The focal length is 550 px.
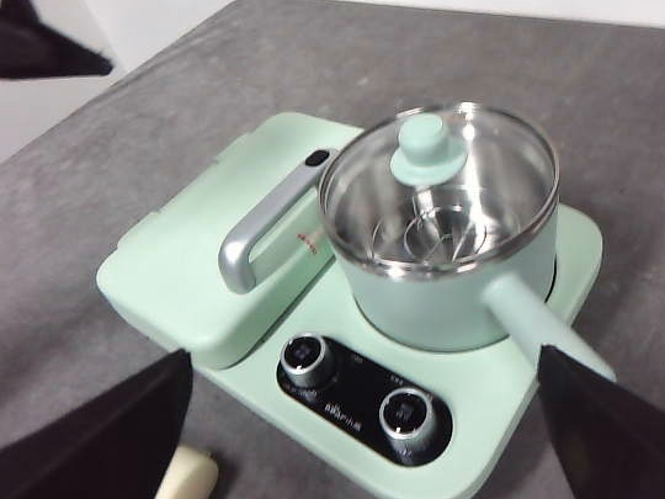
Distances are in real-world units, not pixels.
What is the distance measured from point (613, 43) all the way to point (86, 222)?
0.663 m

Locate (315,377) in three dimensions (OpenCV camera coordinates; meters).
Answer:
(-0.011, 0.086, 0.378)

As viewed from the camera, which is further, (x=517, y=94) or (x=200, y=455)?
(x=517, y=94)

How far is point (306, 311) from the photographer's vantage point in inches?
17.09

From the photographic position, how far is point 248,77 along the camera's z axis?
82.5 centimetres

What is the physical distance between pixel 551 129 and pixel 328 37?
1.352ft

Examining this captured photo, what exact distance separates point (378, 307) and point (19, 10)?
278 mm

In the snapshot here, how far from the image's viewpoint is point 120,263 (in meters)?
0.477

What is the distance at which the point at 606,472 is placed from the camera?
0.092 meters

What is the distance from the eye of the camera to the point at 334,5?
0.915 metres

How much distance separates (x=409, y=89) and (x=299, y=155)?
25.3 centimetres

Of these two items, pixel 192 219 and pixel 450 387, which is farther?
pixel 192 219

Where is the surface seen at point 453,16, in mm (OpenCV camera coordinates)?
(175, -337, 787)

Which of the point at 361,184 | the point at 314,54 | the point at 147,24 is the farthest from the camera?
the point at 147,24

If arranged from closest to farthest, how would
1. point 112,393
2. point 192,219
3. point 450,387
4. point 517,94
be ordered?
point 112,393, point 450,387, point 192,219, point 517,94

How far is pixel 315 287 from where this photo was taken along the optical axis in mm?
447

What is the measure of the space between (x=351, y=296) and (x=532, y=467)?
172mm

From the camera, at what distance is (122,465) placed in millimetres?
97

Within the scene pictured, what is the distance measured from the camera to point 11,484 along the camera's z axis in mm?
75

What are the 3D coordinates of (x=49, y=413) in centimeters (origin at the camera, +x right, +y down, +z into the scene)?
(-24.5, 14.2, 50.5)

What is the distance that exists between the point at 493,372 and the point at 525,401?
0.083 ft

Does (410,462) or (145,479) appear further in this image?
(410,462)

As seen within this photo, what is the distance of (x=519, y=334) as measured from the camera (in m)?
0.305
